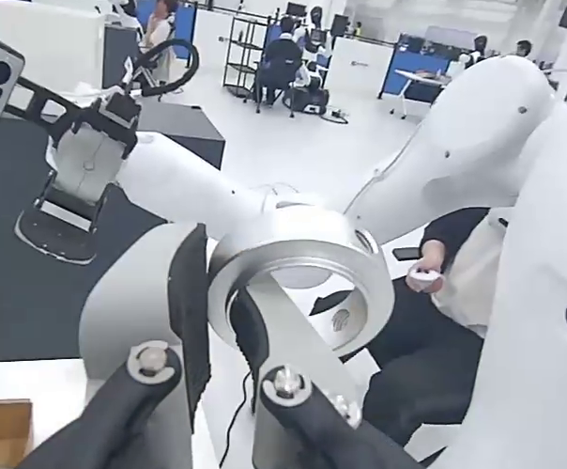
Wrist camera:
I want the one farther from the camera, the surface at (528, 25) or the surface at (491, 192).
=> The surface at (528, 25)
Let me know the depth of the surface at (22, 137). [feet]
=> 3.3 ft
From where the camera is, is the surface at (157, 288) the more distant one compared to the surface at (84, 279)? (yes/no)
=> No
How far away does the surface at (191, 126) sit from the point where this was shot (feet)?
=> 3.9 ft
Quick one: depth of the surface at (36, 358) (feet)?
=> 4.3 ft
